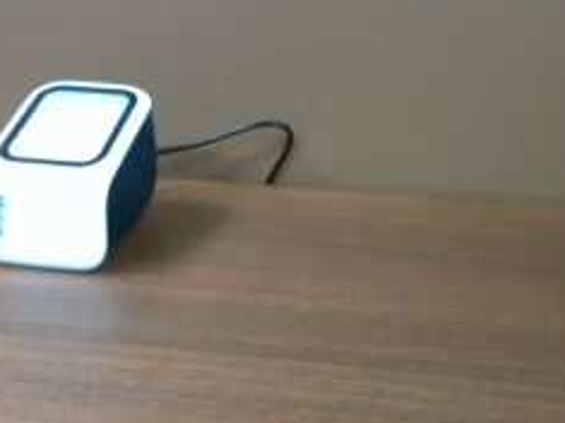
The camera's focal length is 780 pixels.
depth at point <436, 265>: 0.51 meters.
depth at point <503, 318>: 0.45 meters.
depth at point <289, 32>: 0.59 meters.
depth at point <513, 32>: 0.56 meters.
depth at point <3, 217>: 0.51 meters.
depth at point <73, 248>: 0.51 meters.
